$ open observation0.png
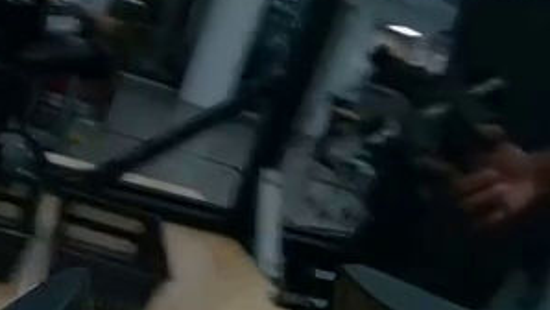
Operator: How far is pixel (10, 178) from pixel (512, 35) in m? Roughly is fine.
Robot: 1.2 meters
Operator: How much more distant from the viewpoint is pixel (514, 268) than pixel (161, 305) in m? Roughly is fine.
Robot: 1.1 meters
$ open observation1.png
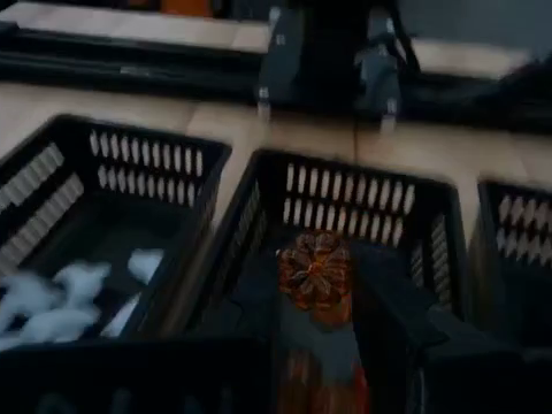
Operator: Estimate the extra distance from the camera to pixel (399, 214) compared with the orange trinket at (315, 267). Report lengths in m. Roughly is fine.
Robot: 0.1 meters
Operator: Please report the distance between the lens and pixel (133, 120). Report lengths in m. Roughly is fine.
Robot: 0.3 meters
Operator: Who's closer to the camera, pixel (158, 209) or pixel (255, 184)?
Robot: pixel (255, 184)
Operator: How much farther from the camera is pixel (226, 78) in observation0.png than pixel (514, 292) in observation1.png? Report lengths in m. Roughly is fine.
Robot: 4.6 meters
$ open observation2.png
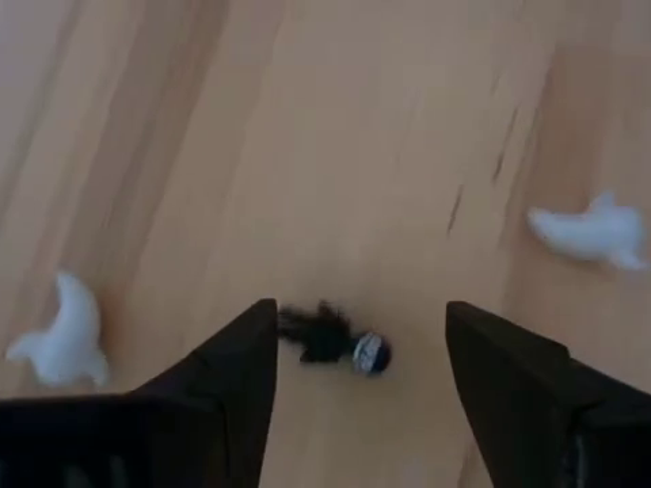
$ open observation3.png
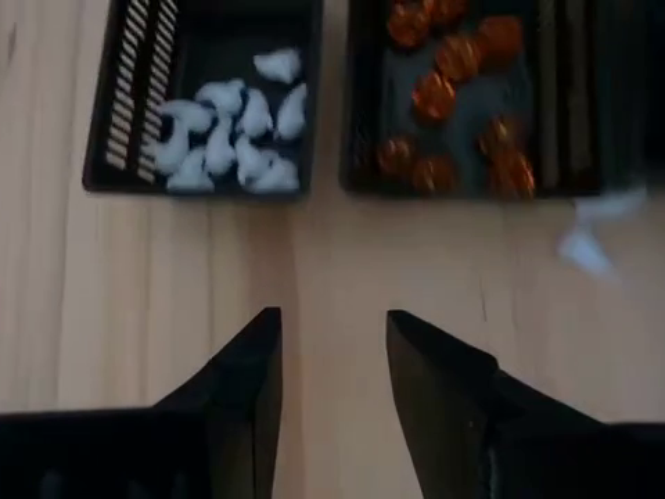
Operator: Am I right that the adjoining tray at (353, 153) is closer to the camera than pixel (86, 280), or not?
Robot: yes
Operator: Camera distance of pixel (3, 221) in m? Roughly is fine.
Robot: 0.3 meters
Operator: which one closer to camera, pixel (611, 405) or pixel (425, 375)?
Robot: pixel (425, 375)
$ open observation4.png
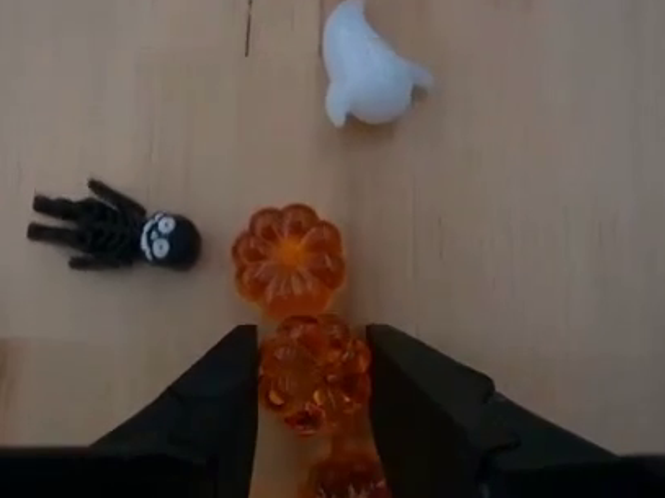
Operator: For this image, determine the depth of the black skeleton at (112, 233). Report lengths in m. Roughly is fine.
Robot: 0.1 meters
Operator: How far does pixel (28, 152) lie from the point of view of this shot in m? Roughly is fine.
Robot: 0.1 meters
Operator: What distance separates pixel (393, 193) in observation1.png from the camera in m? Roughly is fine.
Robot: 0.2 meters
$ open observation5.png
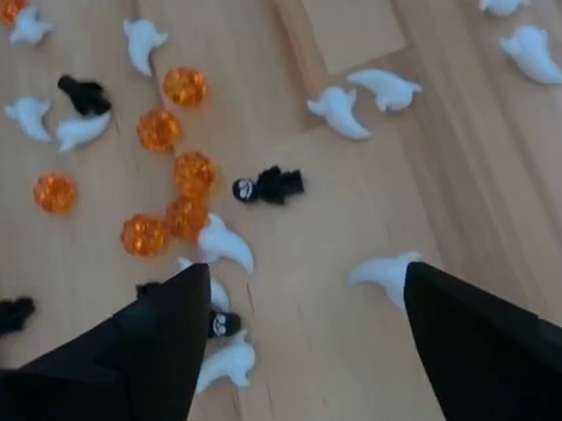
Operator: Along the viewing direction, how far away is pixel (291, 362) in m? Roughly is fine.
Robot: 0.2 meters
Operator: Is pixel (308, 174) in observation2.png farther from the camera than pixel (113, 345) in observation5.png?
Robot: yes
